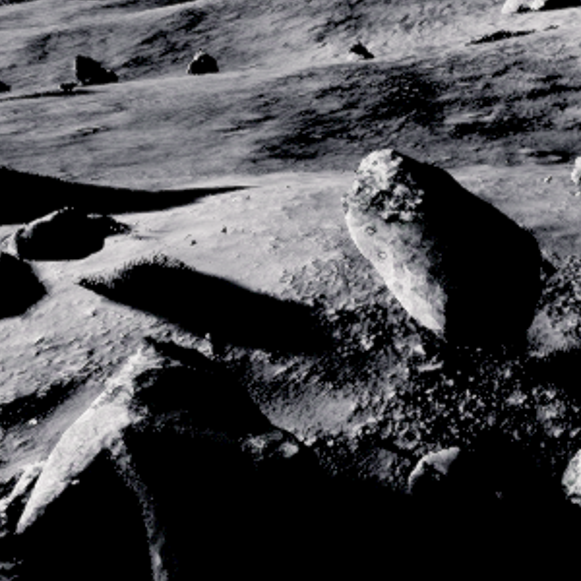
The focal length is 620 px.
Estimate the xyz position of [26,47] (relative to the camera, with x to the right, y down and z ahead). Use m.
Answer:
(-30.30, -27.53, 70.73)

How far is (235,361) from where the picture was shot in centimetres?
419

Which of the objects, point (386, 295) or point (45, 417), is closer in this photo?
point (45, 417)

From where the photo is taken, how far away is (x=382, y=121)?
19.0m

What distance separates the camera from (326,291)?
17.5 feet

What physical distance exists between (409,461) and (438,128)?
53.0 ft

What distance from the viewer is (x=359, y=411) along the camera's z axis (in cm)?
359

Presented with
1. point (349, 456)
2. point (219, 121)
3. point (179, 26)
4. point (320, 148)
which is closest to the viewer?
point (349, 456)

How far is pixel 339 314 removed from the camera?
4.88 m

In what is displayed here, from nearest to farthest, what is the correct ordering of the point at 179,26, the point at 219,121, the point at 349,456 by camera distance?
the point at 349,456, the point at 219,121, the point at 179,26

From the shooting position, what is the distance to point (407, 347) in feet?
14.2

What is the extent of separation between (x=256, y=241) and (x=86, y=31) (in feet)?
262

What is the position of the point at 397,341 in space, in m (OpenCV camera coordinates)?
(0.74, 0.37, 4.42)

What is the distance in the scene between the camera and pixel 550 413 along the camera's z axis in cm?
359

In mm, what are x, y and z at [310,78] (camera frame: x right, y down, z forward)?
(706, -8335, 25590)

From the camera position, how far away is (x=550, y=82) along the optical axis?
24120 millimetres

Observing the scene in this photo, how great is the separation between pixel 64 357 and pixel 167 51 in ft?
221

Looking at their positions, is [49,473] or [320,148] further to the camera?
[320,148]

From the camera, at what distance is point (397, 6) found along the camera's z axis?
7584cm

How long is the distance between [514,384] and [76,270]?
14.1ft

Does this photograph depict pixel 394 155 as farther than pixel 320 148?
No

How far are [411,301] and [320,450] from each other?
4.14 ft

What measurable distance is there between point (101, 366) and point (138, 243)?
303 cm
